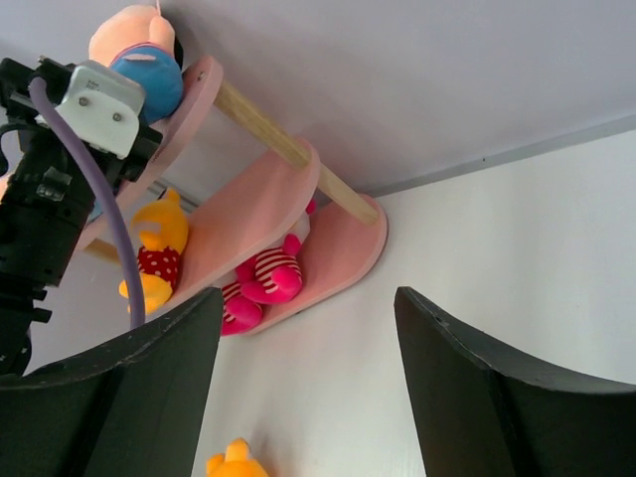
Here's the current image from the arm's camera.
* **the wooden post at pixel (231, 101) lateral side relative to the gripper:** Left.
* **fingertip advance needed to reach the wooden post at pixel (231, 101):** 0.322 metres.
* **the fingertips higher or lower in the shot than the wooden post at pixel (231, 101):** Lower.
